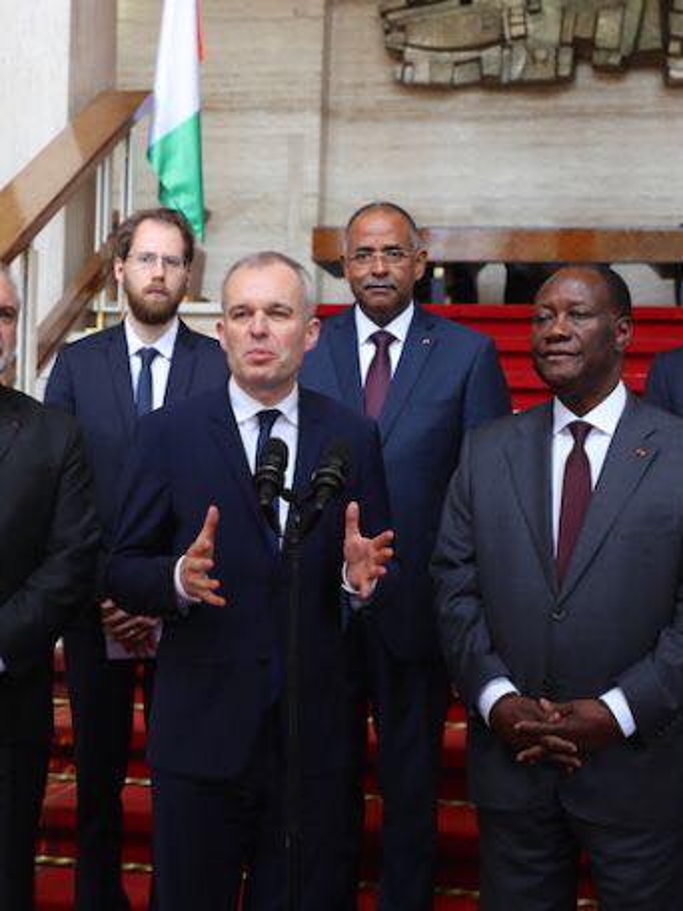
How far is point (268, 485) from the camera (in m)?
2.88
